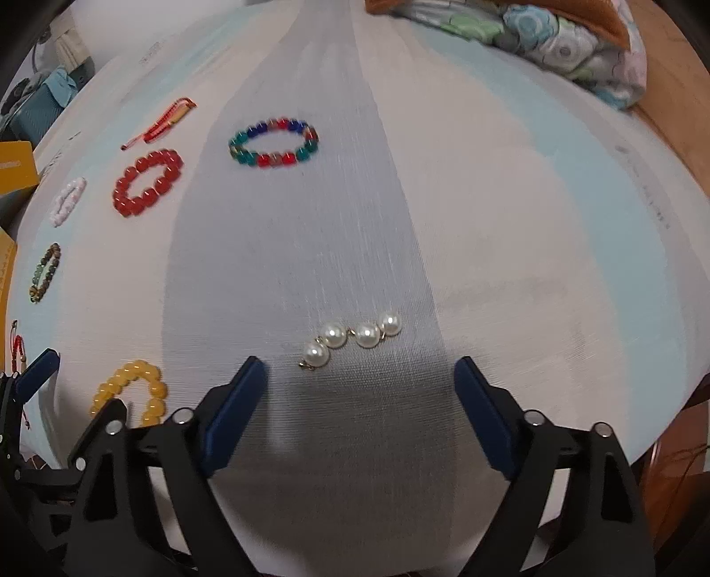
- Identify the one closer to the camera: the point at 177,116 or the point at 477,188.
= point at 477,188
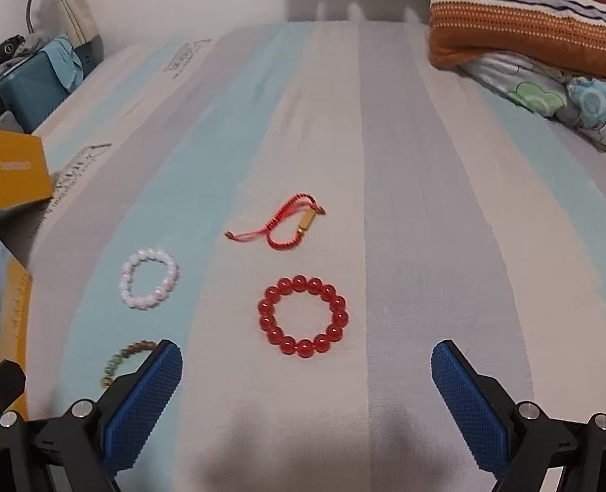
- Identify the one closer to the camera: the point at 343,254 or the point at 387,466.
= point at 387,466
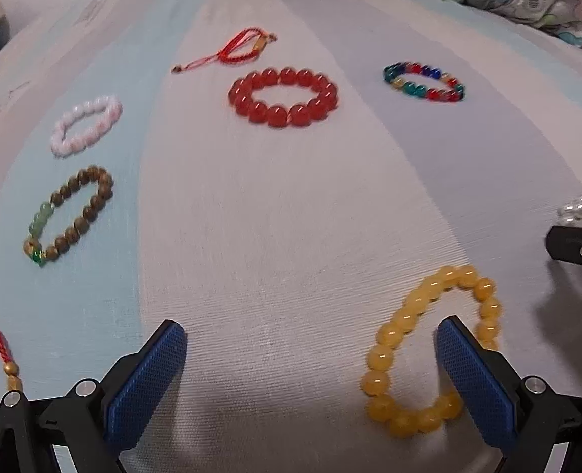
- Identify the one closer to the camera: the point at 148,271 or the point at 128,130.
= point at 148,271
